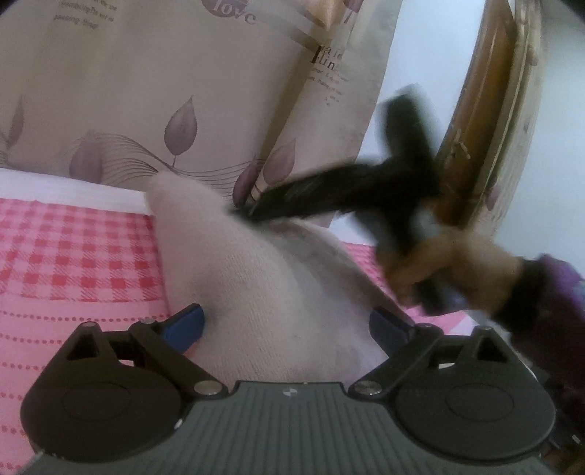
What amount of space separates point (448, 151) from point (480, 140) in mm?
343

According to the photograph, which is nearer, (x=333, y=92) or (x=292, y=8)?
(x=292, y=8)

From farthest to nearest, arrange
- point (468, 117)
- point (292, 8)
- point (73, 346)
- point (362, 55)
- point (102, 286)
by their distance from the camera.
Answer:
point (468, 117) > point (362, 55) > point (292, 8) > point (102, 286) > point (73, 346)

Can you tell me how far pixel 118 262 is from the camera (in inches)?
8.25

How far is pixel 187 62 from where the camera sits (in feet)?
1.045

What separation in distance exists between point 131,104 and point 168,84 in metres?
0.062

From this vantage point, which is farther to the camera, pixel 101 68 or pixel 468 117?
pixel 468 117

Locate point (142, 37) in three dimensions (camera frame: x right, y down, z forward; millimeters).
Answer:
(-204, -285, 258)

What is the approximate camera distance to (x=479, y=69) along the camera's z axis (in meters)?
0.717

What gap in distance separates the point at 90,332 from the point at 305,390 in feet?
0.246

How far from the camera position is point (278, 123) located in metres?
0.456

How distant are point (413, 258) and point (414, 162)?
68 millimetres

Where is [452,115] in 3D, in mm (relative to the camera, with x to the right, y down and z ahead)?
(579, -447, 759)

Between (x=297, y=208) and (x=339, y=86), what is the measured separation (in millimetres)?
395

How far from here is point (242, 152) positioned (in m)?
0.455

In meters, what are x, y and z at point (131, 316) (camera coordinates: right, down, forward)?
(-0.111, 0.053, 0.166)

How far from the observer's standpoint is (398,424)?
1.83 inches

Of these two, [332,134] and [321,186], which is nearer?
[321,186]

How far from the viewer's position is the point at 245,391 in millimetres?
61

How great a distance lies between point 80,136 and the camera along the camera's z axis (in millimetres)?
283

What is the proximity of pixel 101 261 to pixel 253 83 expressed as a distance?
0.356m

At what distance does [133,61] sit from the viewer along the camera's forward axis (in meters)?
0.273

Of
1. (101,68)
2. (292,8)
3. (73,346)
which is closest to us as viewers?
(73,346)
